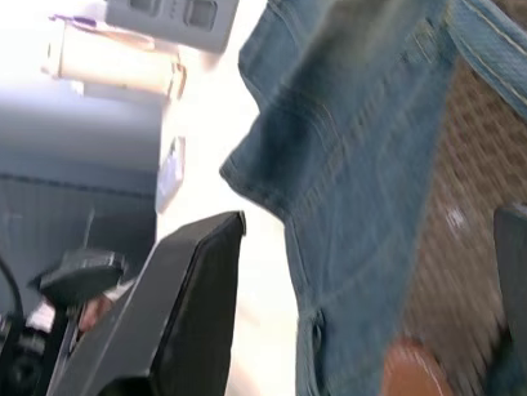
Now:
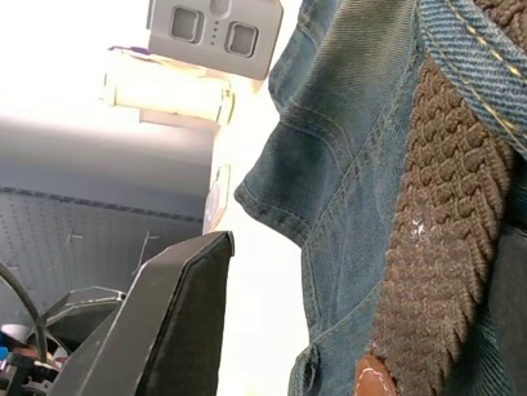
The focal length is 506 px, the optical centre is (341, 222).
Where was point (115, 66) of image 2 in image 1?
[58, 37]
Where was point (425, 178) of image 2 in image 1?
moved
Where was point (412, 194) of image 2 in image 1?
moved
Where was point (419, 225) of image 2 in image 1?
moved
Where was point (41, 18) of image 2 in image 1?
out of view
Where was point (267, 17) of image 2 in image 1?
out of view
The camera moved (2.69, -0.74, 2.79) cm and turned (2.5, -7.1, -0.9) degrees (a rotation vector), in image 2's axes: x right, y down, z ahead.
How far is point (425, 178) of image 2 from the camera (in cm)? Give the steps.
Match in image 1: it moved, so can't triangulate
Depth by eye ≈ 10.9 cm
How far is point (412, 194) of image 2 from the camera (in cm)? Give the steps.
Match in image 1: it moved, so can't triangulate
Depth by eye ≈ 11.2 cm
